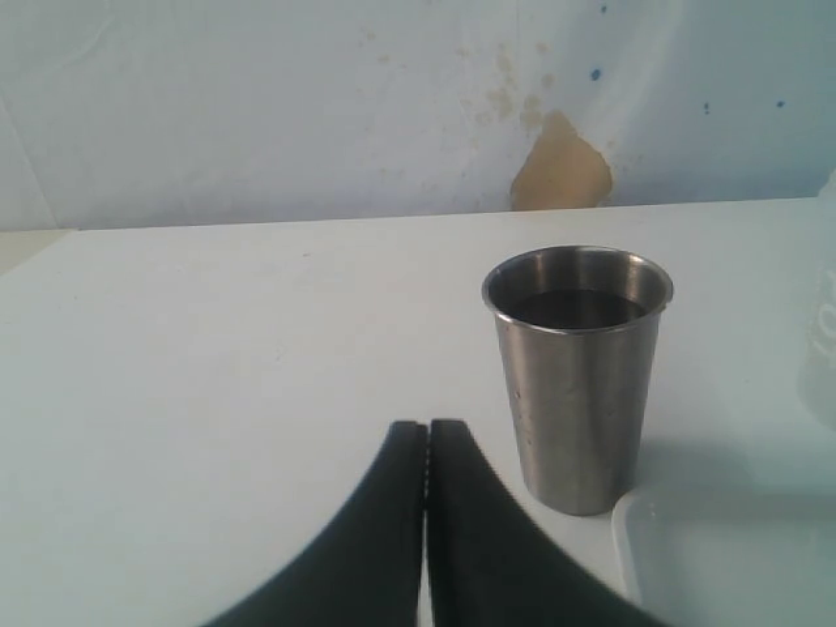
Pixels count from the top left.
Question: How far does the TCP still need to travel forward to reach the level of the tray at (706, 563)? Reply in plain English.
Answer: 14.4 centimeters ahead.

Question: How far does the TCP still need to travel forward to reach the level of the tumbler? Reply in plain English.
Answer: 15.8 centimeters ahead.

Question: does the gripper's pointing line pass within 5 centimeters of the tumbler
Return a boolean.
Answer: false

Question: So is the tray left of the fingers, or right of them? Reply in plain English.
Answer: Right, as far as I can tell.

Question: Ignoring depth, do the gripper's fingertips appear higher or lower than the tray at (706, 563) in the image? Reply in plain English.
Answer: The gripper's fingertips are higher in the image.

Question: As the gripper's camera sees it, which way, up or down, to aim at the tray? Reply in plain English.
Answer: Camera frame says down.

